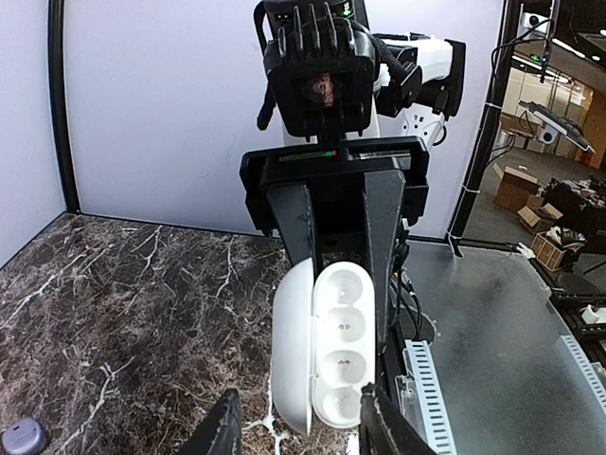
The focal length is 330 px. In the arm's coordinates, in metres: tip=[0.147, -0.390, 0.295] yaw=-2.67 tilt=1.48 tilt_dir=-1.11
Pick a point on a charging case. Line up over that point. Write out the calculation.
Charging case: at (323, 334)
Where the gripper would land: (300, 413)
Gap right in the picture ≈ 0.007 m
Gap up in the picture ≈ 0.028 m
Picture right, in the arm's axes = (cos(yaw), sin(yaw)) = (cos(-2.67), sin(-2.67)) = (-0.891, -0.454)
Picture up, in the arm's axes = (-sin(yaw), cos(yaw)) = (0.454, -0.891)
Move = gap right · picture right + gap up · picture up = 0.007 · (-0.891, -0.454) + 0.028 · (0.454, -0.891) = (0.006, -0.028) m
Goal = tip + move = (0.147, -0.390) + (0.006, -0.028) = (0.153, -0.418) m
Distance to move = √(0.006² + (-0.028)²) = 0.029 m
Lined up already (within 0.02 m)? 0.029 ≥ 0.02, so no
